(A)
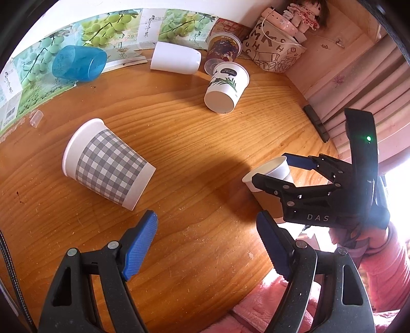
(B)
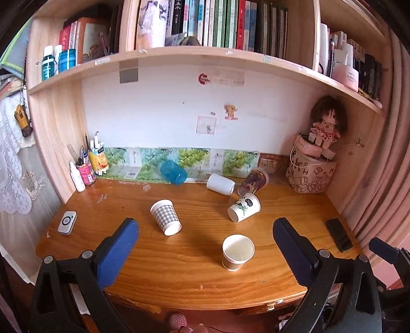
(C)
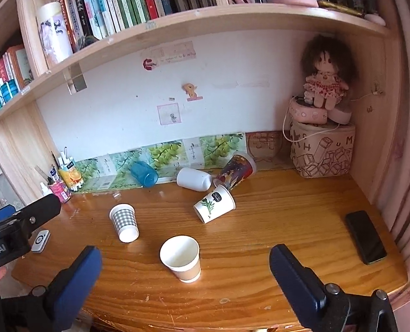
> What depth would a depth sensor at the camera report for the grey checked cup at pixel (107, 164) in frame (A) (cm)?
11.6 cm.
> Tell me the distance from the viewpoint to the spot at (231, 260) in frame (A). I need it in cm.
18.7 cm.
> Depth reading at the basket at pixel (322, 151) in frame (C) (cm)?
51.5 cm.
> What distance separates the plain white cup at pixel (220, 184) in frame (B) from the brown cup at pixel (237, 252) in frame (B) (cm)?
27.7 cm.
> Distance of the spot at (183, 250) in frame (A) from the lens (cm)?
17.1 cm.
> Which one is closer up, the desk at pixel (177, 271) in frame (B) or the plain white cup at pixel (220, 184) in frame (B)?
The desk.
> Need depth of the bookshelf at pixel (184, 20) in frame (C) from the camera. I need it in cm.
24.9 cm.
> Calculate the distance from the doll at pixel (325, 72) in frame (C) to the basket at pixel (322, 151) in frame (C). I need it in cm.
22.7 cm.
